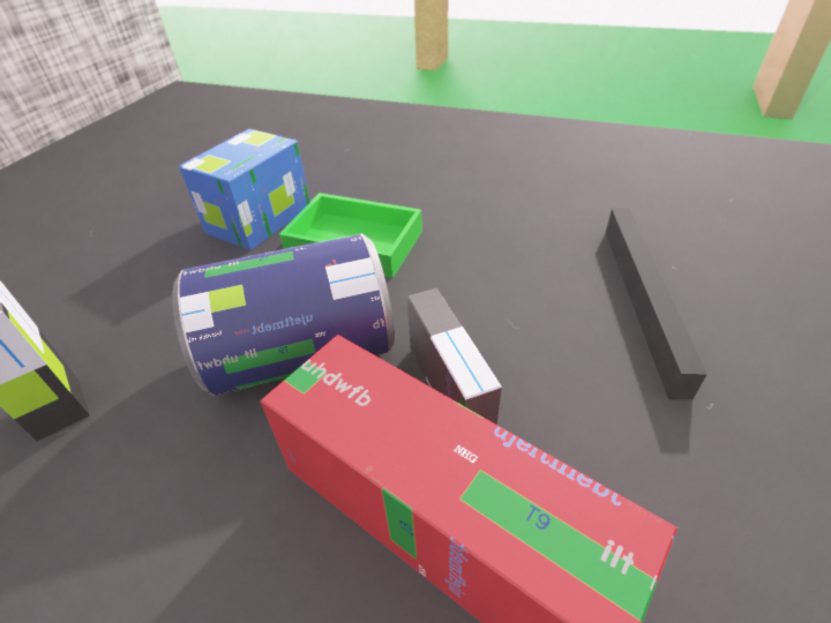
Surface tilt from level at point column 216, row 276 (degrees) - 0°
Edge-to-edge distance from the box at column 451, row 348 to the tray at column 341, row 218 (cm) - 7 centimeters
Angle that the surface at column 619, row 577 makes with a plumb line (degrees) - 90°
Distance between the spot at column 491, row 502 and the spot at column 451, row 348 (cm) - 9 centimeters
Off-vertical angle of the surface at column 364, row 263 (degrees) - 69°
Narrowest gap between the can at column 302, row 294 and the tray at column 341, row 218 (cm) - 3 centimeters
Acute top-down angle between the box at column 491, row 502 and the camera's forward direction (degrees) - 51°
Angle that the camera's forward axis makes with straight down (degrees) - 47°
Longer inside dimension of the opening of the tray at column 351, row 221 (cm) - 9 centimeters
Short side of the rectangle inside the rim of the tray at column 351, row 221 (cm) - 6 centimeters
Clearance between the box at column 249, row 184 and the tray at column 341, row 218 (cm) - 2 centimeters
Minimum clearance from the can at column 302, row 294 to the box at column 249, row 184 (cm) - 9 centimeters
